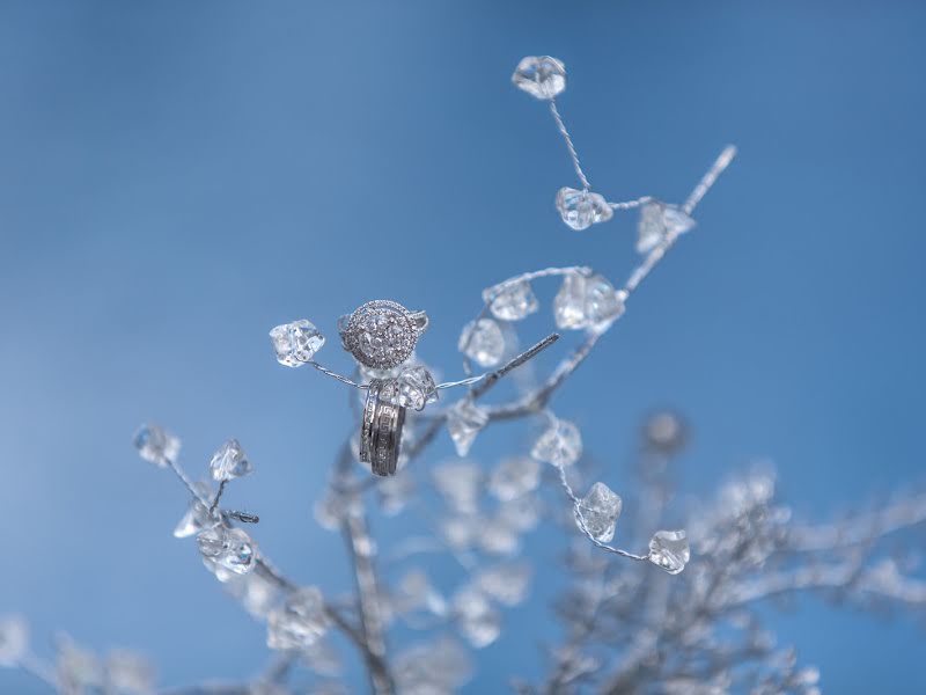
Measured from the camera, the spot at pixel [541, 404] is 0.216 m away.
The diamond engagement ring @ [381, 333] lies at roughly 0.202 m from the camera.
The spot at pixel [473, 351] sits 0.217 m from the camera.
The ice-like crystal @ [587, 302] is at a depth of 0.200 m.
